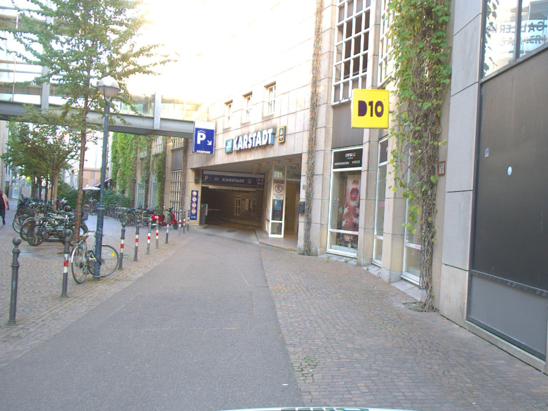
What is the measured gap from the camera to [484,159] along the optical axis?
7.06 m

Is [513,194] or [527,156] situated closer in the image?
[527,156]

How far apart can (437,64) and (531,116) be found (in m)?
3.17

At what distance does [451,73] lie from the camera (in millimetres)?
8386

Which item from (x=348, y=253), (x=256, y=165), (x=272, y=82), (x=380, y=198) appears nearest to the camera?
(x=380, y=198)

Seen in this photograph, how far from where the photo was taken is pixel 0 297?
345 inches

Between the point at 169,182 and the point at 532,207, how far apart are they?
32365mm

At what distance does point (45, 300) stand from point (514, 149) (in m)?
7.16

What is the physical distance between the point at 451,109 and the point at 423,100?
1.55 feet

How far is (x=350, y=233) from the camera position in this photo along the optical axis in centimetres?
1641

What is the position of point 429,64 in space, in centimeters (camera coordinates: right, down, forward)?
(248, -215, 874)

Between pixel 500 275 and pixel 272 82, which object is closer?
pixel 500 275

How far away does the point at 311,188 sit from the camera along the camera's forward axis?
18033 millimetres

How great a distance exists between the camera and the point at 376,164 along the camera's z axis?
14.7 meters

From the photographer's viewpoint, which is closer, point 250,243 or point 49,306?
point 49,306

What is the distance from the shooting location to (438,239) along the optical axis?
337 inches

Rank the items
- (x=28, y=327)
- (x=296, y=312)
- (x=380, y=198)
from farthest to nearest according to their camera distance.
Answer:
1. (x=380, y=198)
2. (x=296, y=312)
3. (x=28, y=327)

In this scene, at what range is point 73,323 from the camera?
24.6ft

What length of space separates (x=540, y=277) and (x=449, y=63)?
13.7ft

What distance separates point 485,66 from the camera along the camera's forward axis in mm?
7092

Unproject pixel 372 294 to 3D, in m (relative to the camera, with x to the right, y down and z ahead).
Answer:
(1.78, 1.54, 9.98)

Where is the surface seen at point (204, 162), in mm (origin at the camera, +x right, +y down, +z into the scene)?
(-3667, -2184, 29322)

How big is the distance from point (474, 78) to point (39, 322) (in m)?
6.57
